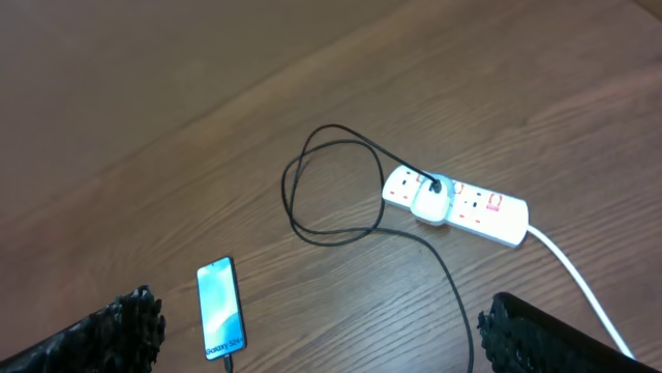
Which side of the fingers is the power strip at (470, 207) on, and how far over? Reply in plain English.
=> The sideways correction needed to align the end effector with the power strip at (470, 207) is 201 mm right.
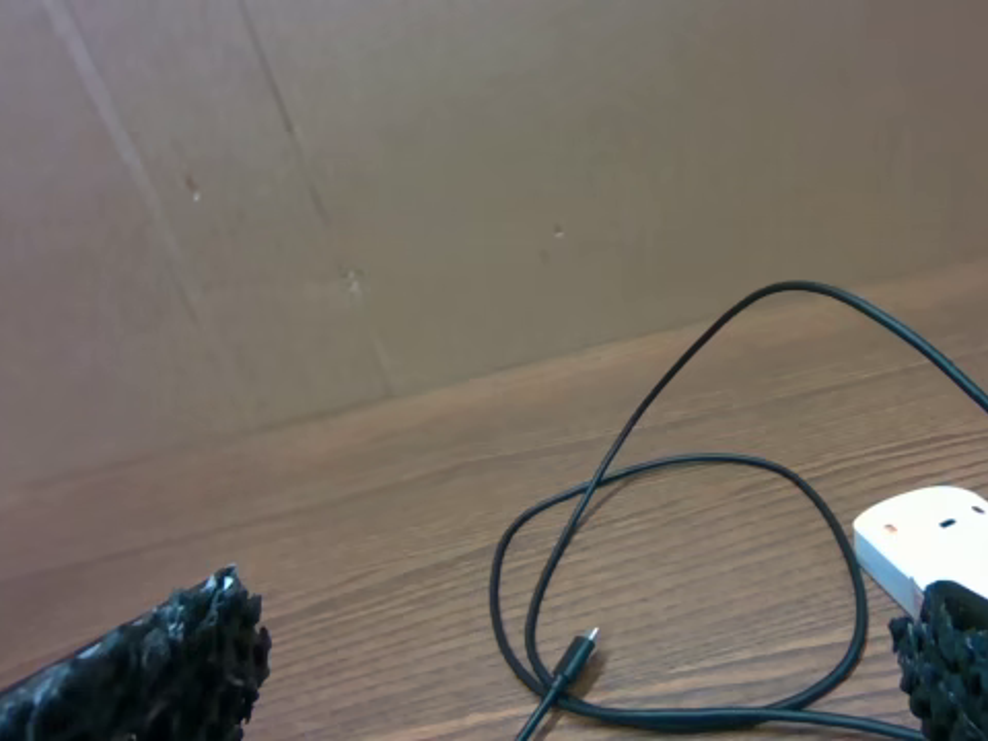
Which side of the fingers is the power strip at (923, 525) on, and how far over? Reply in plain English.
=> The sideways correction needed to align the end effector with the power strip at (923, 525) is 151 mm right.
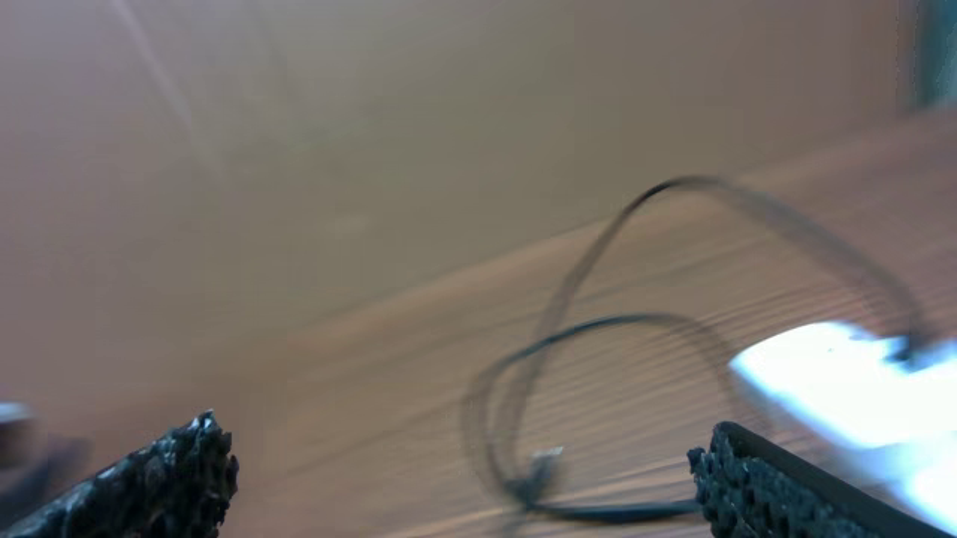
Which side of the fingers is the power strip at (902, 416) on, and how far over? Reply in plain English.
=> The sideways correction needed to align the end effector with the power strip at (902, 416) is 183 mm right.
